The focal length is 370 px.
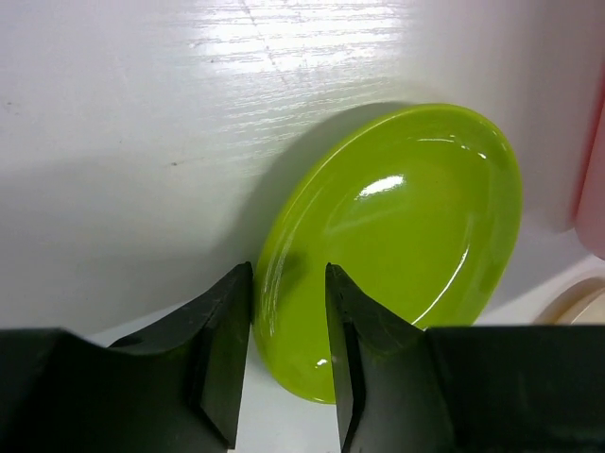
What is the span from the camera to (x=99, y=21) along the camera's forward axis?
9.9cm

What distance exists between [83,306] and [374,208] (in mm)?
118

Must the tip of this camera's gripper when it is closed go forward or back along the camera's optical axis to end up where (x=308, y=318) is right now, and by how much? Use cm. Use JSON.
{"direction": "forward", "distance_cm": 2.0}

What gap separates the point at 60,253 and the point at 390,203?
12.7cm

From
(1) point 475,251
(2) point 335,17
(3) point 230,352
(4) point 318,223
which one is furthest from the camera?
(1) point 475,251

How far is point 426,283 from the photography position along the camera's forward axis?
0.649 feet

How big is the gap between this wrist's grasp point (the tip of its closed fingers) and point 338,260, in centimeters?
2.7

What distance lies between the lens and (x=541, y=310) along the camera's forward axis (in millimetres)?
282

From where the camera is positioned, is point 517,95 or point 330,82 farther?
point 517,95

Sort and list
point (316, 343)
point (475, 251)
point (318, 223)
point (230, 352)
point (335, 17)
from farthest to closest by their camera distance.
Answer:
point (475, 251)
point (316, 343)
point (318, 223)
point (335, 17)
point (230, 352)

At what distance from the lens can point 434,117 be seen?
150mm

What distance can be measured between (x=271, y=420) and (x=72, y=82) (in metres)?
0.176

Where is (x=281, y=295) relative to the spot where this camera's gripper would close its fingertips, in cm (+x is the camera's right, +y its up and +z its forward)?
(-0.4, -1.0, 0.6)

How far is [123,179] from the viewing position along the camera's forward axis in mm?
117

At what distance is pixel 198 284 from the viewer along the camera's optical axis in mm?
143

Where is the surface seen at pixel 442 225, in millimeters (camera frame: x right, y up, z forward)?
(68, 1, 185)

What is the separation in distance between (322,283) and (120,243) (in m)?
0.084

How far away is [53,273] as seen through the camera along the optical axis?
0.388 feet

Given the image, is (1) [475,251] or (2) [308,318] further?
(1) [475,251]

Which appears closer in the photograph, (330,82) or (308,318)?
(330,82)

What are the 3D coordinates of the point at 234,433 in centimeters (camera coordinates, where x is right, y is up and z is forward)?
(-2.2, -6.4, 11.4)

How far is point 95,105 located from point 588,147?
0.262 meters

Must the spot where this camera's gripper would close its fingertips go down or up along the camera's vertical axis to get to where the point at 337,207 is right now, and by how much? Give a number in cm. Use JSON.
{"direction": "up", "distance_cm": 2.7}

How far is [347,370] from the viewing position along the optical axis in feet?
0.273

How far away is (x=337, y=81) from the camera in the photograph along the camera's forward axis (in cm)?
13.6

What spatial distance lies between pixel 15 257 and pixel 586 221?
302mm

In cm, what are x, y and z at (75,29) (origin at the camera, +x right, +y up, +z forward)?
(-6.1, 5.3, 9.7)
